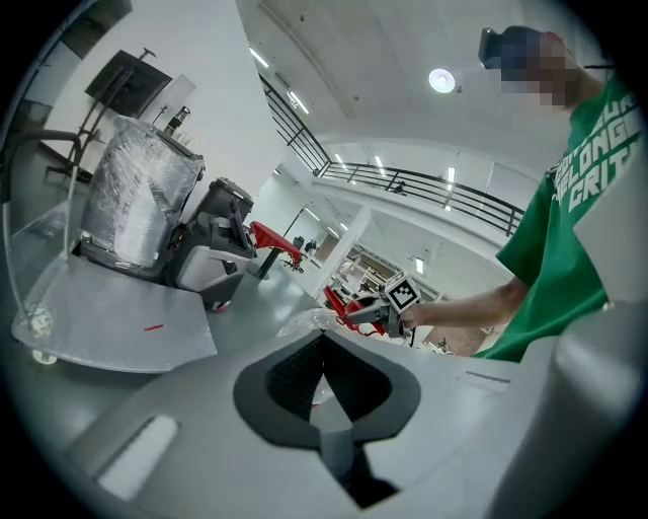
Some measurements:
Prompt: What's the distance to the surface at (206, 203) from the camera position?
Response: 141.6 centimeters.

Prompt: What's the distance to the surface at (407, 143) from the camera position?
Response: 338.5 centimeters.

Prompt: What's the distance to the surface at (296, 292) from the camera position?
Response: 301.1 centimeters.

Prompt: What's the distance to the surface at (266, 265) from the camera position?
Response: 255.1 centimeters.

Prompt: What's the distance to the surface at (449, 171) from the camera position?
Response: 383.4 centimeters.

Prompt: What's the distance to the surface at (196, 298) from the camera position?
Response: 93.1 centimeters.

